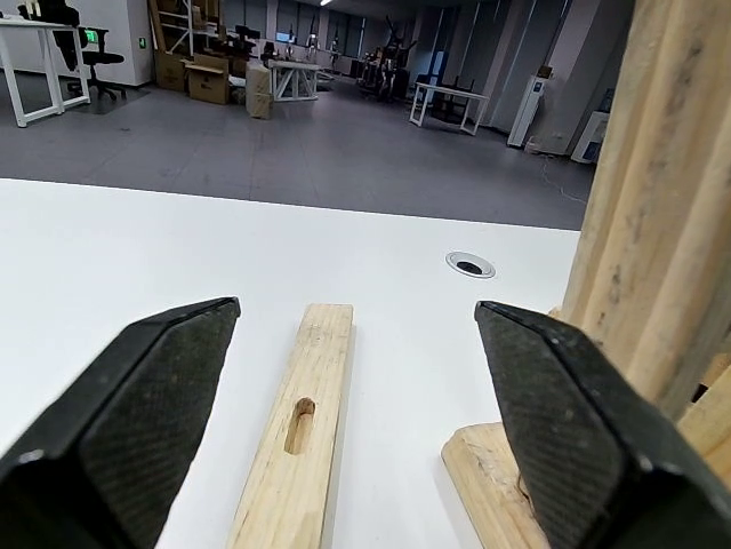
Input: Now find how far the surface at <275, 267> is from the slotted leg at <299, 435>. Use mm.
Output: Roughly 182mm in a straight line.
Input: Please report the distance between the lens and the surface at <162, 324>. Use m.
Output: About 0.071m.
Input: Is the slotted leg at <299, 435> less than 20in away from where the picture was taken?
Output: yes
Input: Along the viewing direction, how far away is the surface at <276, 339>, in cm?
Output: Around 25.0cm.
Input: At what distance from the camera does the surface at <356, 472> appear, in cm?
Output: Approximately 18.3cm.
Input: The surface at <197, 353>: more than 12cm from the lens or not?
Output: no
